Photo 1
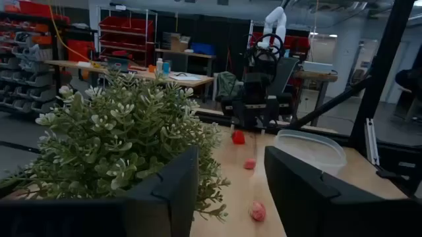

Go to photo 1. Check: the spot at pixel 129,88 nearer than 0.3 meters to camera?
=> Yep.
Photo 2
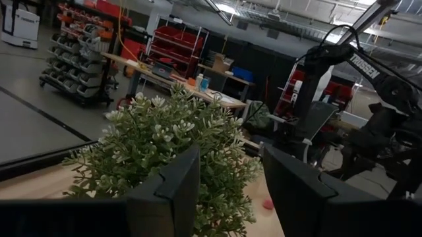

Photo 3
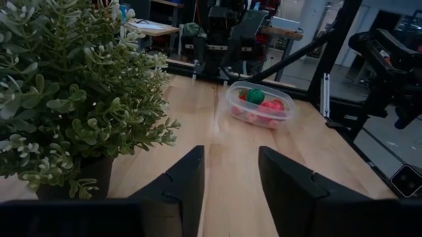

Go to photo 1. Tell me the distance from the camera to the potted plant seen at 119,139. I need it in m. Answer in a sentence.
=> The picture puts the potted plant seen at 119,139 at a depth of 0.18 meters.
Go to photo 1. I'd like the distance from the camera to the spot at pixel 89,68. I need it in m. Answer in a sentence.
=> The spot at pixel 89,68 lies at roughly 2.53 meters from the camera.
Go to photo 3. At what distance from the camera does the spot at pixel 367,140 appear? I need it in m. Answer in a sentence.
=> Along the camera's viewing axis, the spot at pixel 367,140 is 2.65 meters out.
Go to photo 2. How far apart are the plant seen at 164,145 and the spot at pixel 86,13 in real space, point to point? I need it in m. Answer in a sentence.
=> The 3D distance between the plant seen at 164,145 and the spot at pixel 86,13 comes to 3.87 meters.
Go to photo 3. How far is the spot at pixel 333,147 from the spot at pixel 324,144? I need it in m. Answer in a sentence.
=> A straight line from the spot at pixel 333,147 to the spot at pixel 324,144 would be 0.02 meters long.
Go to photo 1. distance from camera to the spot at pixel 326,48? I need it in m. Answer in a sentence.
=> The spot at pixel 326,48 appears at a camera distance of 4.50 meters.
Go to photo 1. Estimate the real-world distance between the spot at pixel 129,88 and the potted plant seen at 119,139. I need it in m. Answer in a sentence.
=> The spot at pixel 129,88 and the potted plant seen at 119,139 sit about 0.06 meters from each other.
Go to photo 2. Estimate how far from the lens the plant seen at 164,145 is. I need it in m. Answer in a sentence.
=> The camera sees the plant seen at 164,145 at a depth of 0.19 meters.
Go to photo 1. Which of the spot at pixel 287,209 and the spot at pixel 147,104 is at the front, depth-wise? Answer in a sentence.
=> Comparing the spot at pixel 287,209 and the spot at pixel 147,104, the smaller distance from the camera belongs to the spot at pixel 287,209.
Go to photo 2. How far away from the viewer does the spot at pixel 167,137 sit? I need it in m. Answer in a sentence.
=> Along the camera's viewing axis, the spot at pixel 167,137 is 0.18 meters out.
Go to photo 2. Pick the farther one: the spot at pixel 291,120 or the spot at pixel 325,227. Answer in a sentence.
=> Measured from the camera, the farther of the spot at pixel 291,120 and the spot at pixel 325,227 is the spot at pixel 291,120.
